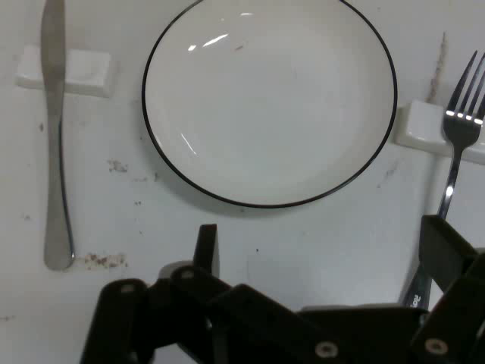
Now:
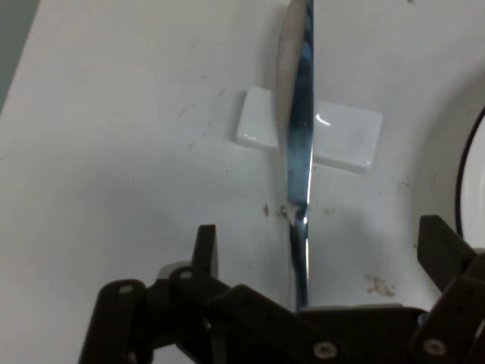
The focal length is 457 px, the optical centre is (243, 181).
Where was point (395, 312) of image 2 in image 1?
on the gripper
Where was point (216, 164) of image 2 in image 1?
[6, 101]
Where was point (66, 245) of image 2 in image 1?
out of view
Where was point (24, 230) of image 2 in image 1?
out of view
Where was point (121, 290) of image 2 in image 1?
on the gripper
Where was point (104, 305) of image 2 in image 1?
on the gripper
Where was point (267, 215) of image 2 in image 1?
[42, 130]
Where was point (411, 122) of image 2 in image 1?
[139, 63]
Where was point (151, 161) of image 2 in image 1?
out of view
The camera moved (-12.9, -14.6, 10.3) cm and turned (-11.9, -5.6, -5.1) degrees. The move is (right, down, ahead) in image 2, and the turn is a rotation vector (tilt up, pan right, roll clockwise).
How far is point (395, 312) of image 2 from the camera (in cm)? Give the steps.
Match in image 1: it moves with the camera, so can't triangulate
Estimated depth ~ 11.2 cm
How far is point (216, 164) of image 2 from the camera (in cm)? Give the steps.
Match in image 1: (6, 101)
Lens distortion: small
With the camera's turn undone = (6, 101) rotated by (11.9, 5.6, 5.1) degrees = (60, -16)
Disparity in y = -16 - 164 = -180 px
Pixels from centre = -16 - 181 = -197 px
Depth = (focal length * move down - pixels from centre * move ahead) / disparity = (457 * (-14.6) - (-197) * 10.3) / (-180) = (-6672.2 - (-2029.1)) / (-180) = -4643.1 / (-180) = 25.8 cm
